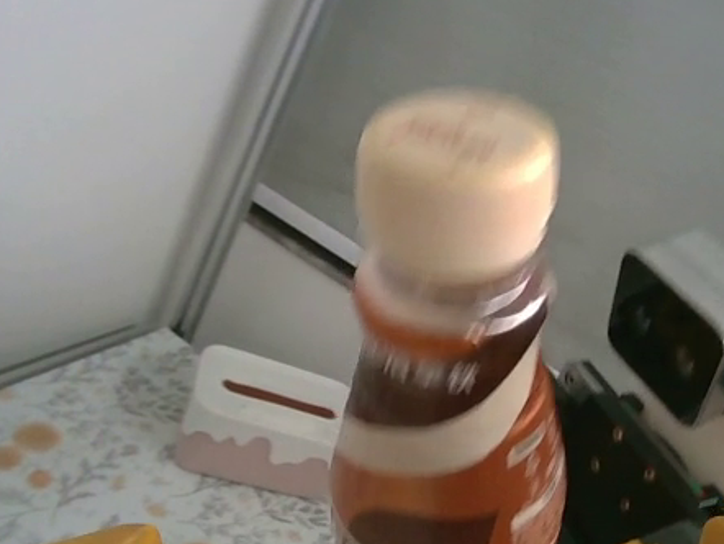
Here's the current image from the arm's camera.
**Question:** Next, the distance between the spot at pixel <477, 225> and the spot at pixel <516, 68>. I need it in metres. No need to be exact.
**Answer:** 0.72 m

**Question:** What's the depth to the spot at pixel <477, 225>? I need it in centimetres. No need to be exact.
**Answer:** 10 cm

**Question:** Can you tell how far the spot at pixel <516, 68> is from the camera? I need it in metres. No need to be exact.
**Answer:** 0.75 m

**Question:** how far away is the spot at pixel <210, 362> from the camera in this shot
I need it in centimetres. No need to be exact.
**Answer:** 72 cm

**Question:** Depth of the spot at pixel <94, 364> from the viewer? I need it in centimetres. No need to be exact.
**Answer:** 77 cm

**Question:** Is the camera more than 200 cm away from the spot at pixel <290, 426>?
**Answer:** no

